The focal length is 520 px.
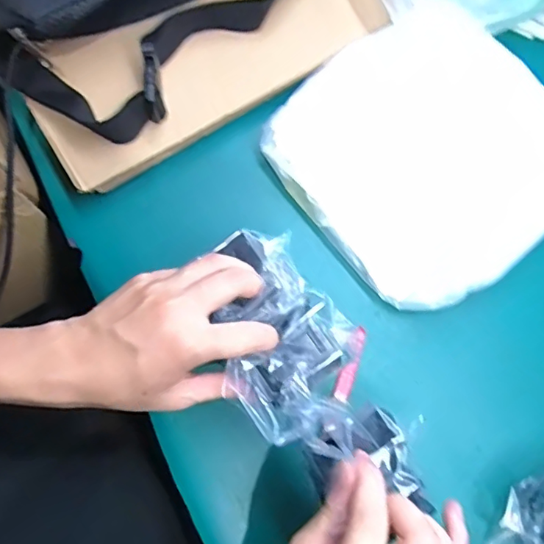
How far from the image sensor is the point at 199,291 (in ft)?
1.114

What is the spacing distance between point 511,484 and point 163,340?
1.059 ft

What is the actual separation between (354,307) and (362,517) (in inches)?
8.17

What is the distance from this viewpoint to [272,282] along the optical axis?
357mm

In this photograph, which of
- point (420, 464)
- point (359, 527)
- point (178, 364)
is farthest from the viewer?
point (420, 464)

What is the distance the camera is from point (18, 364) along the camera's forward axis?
1.093ft

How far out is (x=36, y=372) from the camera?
330 millimetres

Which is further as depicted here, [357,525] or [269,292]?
[269,292]

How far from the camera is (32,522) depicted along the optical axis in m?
0.322

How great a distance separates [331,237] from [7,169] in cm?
27.9

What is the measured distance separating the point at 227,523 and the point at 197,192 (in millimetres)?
285

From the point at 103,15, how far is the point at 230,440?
36.9cm

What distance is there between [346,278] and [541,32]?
1.057 feet

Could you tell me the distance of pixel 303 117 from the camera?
46.6 centimetres

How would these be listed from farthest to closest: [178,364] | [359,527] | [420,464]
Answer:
[420,464]
[178,364]
[359,527]

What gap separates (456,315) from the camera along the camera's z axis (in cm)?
46.5

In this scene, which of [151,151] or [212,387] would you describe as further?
[151,151]

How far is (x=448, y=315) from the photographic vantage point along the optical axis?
46.4 centimetres

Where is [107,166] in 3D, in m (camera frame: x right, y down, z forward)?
(-0.139, -0.089, 0.442)

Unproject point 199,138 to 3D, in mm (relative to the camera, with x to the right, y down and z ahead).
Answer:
(-65, -120, 471)

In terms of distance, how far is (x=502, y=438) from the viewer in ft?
1.478

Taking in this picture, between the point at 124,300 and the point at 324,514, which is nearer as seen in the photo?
the point at 324,514

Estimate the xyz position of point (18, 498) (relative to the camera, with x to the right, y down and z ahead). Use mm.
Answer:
(-160, 143, 331)
